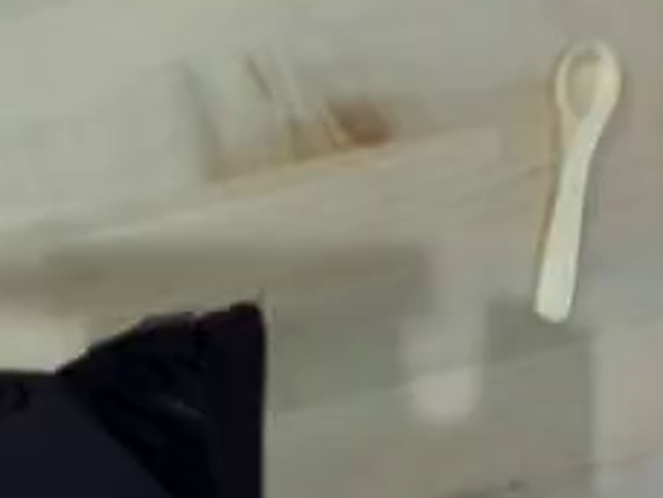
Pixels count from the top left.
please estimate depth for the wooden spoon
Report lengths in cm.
41.4
